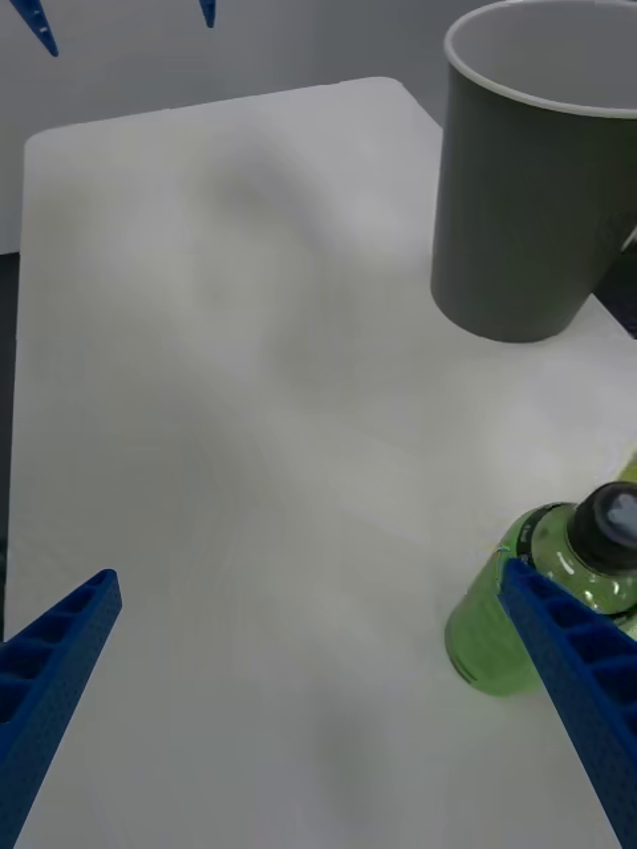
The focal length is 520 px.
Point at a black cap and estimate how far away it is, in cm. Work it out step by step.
Location: (604, 532)
Edge pixels: (602, 486), (602, 573)
Size in pixels = 573 − 486 = 87 px
Actual size ≈ 3.3 cm
Distance = focal length × actual size / size in pixels = 520 × 3.3 / 87 = 19.7 cm
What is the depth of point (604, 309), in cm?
54.6
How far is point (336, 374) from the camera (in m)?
0.50
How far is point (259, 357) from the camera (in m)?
0.51
